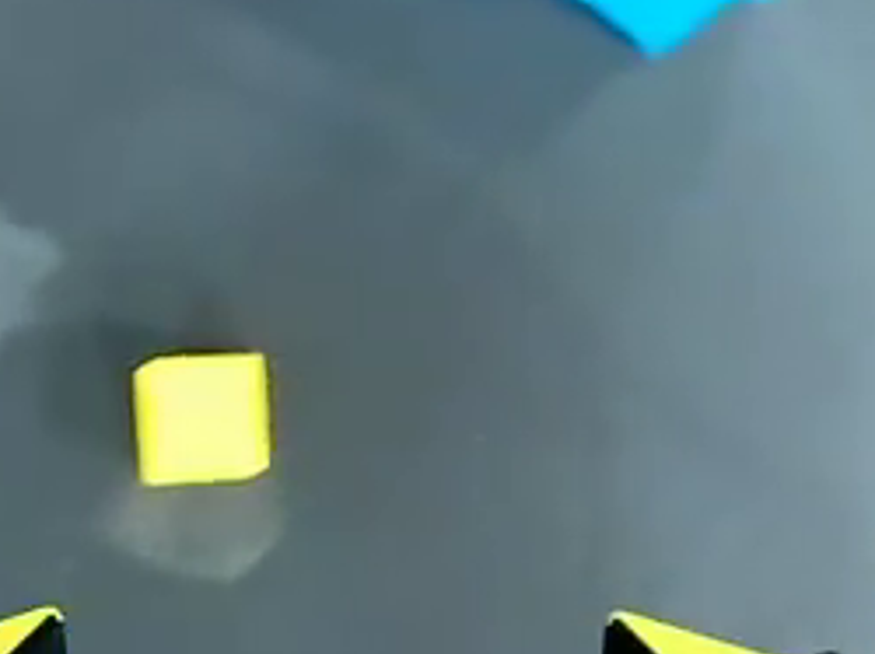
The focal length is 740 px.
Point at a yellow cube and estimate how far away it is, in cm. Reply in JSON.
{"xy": [201, 407], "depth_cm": 18.3}
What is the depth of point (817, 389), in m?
0.267
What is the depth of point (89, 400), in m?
0.207
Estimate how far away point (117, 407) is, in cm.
20.8
